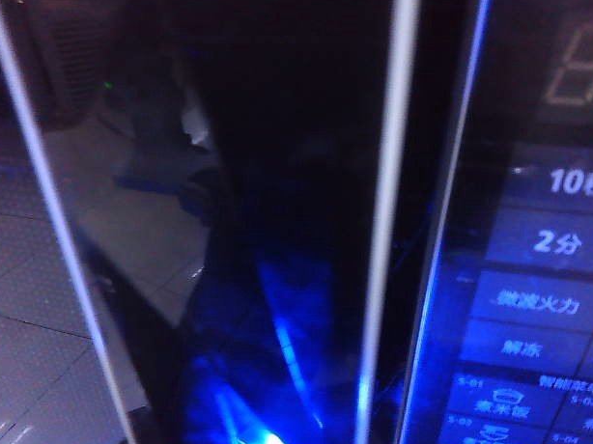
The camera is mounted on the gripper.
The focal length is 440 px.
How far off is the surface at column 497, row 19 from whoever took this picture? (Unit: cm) 7.4
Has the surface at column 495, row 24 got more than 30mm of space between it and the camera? Yes
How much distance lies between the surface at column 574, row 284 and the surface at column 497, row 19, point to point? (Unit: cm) 5.7
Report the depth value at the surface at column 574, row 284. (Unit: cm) 9.4
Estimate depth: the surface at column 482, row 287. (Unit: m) 0.100
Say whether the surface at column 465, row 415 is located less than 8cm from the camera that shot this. No
